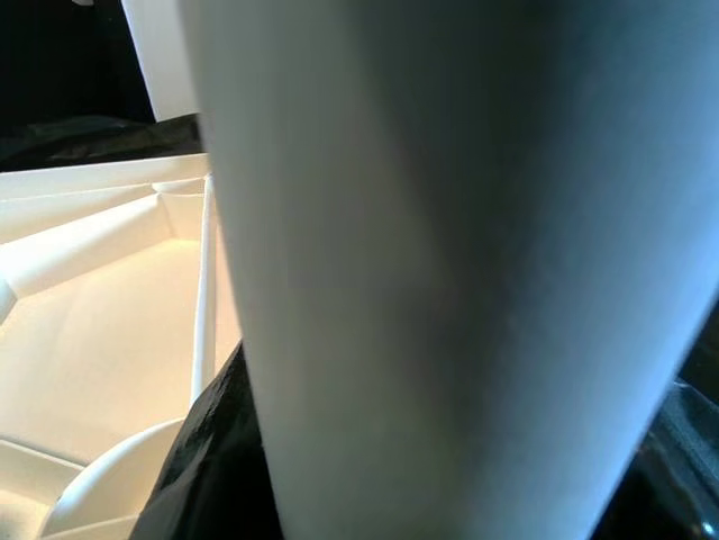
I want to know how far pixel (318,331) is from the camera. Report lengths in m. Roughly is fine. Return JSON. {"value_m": 0.05}
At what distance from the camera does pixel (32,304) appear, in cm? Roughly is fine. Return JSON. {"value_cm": 24}
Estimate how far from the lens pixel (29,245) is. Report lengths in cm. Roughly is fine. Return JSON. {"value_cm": 25}
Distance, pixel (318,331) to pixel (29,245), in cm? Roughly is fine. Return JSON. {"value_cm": 27}
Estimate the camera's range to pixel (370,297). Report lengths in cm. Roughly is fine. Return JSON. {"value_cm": 5}
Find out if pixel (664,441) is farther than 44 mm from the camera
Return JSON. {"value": true}
